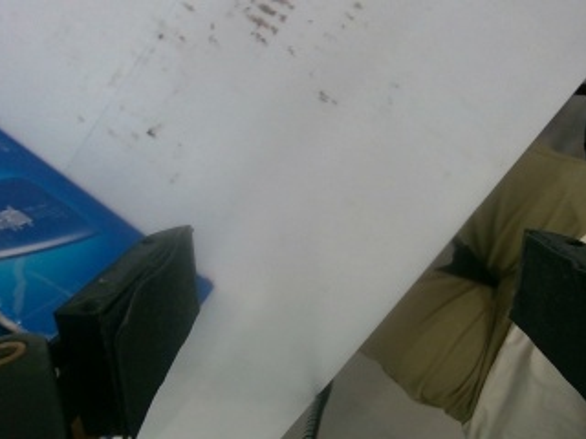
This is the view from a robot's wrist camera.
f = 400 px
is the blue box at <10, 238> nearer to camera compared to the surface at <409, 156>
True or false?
True.
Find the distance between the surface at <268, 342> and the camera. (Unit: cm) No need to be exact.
It's about 37 cm away.
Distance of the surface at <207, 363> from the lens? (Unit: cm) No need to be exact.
37 cm from the camera.
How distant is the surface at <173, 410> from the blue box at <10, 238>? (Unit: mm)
Just about 232 mm.
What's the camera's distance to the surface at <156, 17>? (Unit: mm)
320 mm.
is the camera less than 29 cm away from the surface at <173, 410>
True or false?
False.
